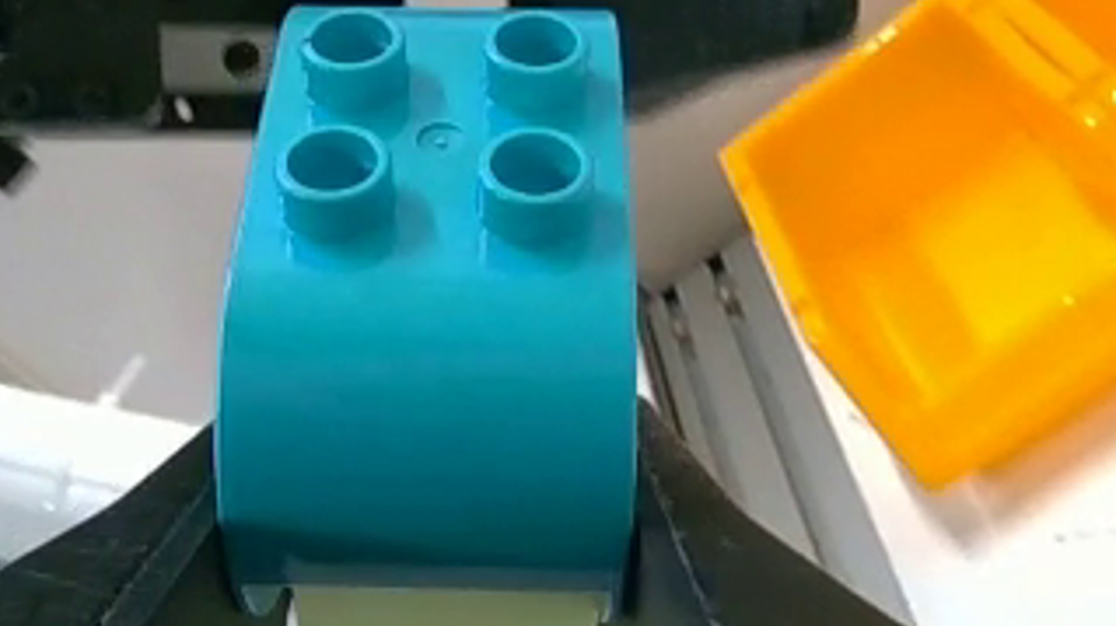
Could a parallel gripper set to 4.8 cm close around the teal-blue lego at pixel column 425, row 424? yep
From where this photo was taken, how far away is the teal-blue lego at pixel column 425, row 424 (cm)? 10.2
